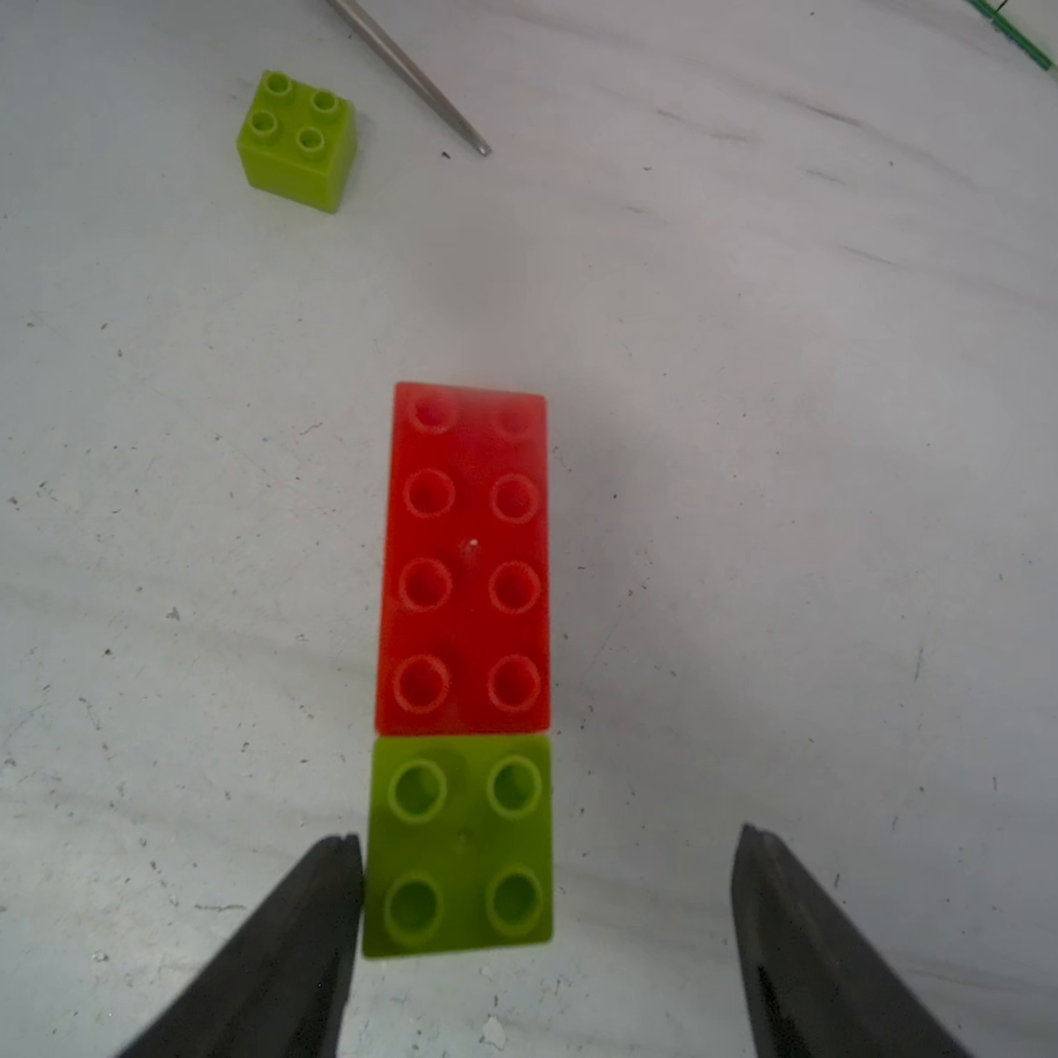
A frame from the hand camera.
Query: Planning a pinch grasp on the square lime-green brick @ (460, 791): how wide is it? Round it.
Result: Around 3 cm across.
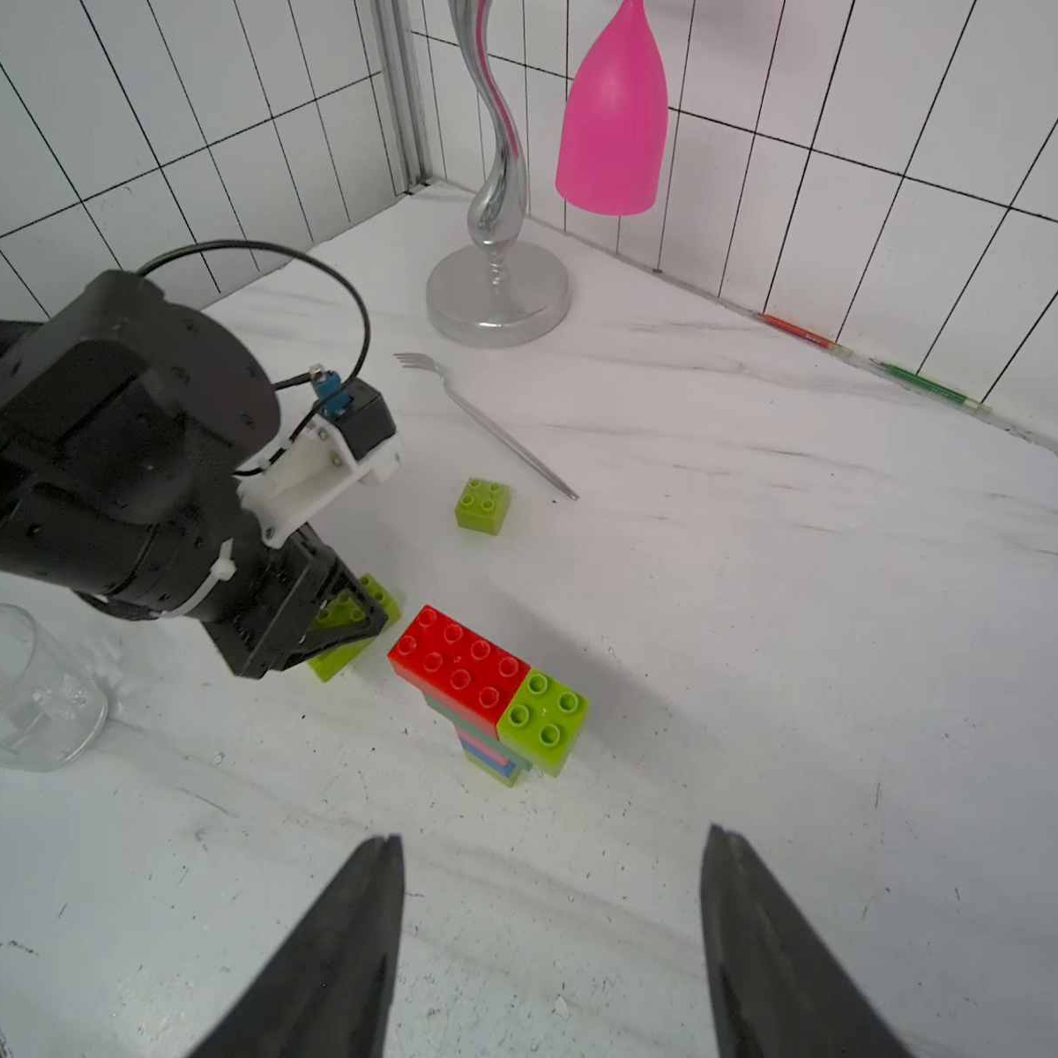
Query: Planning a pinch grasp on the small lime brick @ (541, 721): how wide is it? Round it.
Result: Around 3 cm across.
